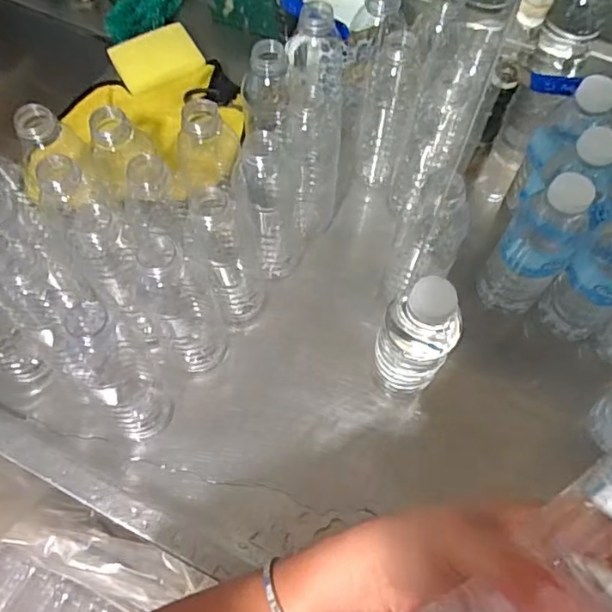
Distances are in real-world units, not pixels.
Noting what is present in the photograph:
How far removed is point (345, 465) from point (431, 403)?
9.8 centimetres

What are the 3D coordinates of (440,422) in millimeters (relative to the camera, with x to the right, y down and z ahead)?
(122, 106, 520)

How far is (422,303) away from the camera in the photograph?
1.281 feet

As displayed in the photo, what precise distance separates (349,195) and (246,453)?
0.304m

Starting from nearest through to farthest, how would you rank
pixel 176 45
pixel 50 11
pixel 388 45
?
1. pixel 388 45
2. pixel 176 45
3. pixel 50 11

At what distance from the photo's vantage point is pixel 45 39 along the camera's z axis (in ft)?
3.658

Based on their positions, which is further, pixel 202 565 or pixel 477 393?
pixel 477 393

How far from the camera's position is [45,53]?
3.703 feet

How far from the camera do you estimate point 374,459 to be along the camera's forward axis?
20.03 inches

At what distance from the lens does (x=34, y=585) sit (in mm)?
795

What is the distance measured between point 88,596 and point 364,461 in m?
0.525

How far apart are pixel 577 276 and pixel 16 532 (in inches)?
28.32

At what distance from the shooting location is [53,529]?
756 mm

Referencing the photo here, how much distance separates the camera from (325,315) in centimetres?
64.3

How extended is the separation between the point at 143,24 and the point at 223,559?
0.633 meters

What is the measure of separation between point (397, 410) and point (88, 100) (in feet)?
1.724

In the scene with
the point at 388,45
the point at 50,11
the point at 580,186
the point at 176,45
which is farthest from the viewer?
the point at 50,11

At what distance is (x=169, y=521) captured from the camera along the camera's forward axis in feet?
1.565

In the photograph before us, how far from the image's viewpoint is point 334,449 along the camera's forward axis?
0.511m

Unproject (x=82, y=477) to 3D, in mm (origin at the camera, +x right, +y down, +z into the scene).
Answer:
(-192, 147, 491)

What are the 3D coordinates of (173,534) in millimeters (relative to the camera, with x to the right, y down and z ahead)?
(-109, 188, 473)

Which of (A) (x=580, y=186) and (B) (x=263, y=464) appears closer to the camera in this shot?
(A) (x=580, y=186)

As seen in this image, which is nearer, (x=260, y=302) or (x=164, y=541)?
(x=164, y=541)
